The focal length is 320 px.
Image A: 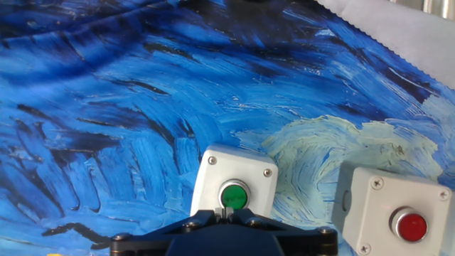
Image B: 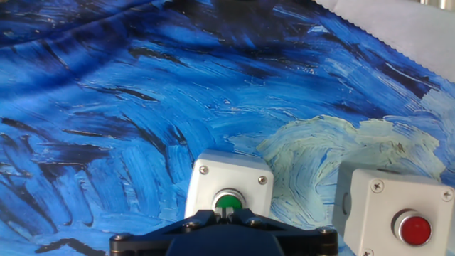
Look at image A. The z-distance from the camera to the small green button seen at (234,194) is 286 mm.
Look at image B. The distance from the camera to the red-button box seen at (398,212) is 271 mm.
